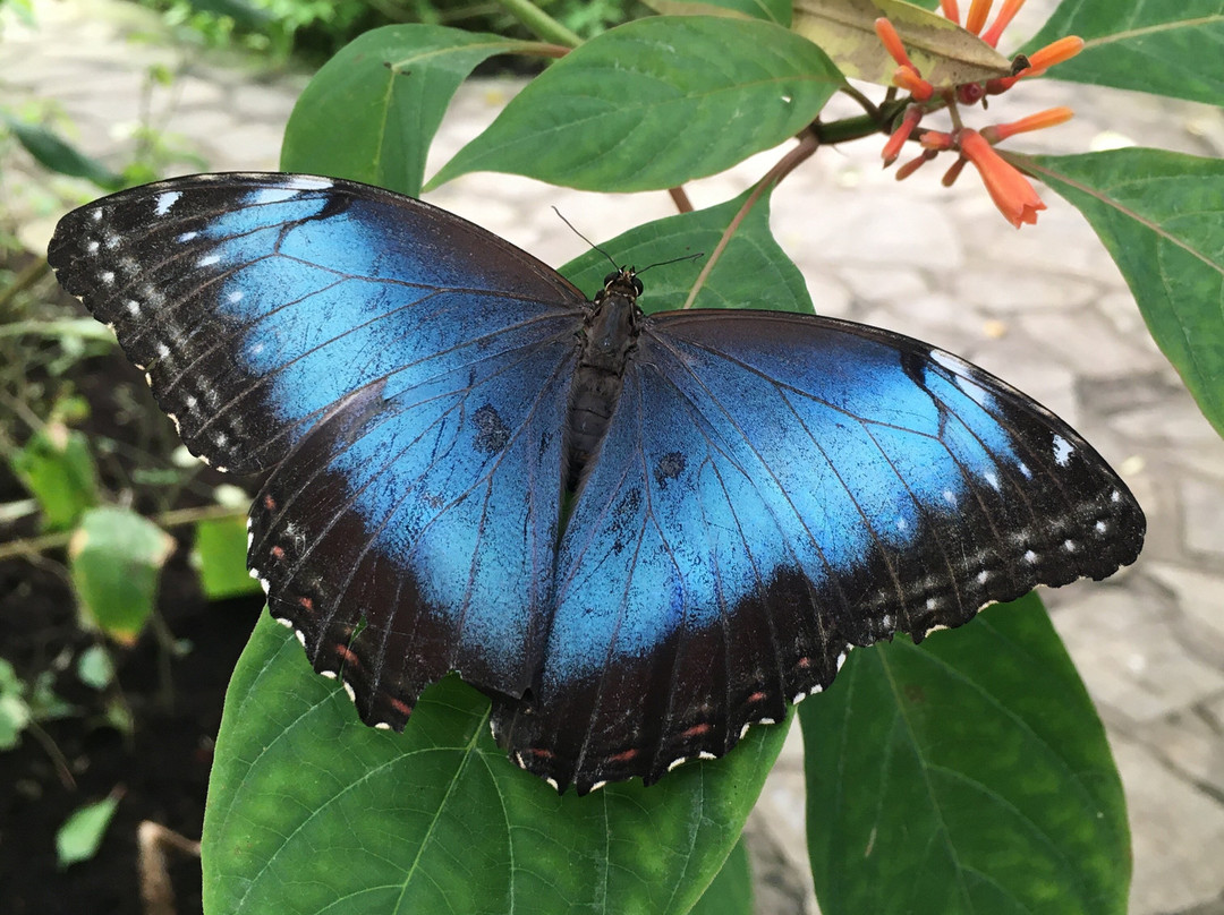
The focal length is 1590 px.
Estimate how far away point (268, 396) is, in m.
0.207
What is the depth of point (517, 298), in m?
0.225
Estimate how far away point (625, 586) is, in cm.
20.4
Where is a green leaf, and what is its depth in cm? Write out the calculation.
Pixel: (656, 104)
Endpoints: (428, 185), (829, 63)
Size in pixels = sqrt((829 - 428)**2 + (185 - 63)**2) = 419 px
Actual size ~ 5.2 cm
Depth = focal length * actual size / size in pixels = 1590 * 5.2 / 419 = 19.7 cm
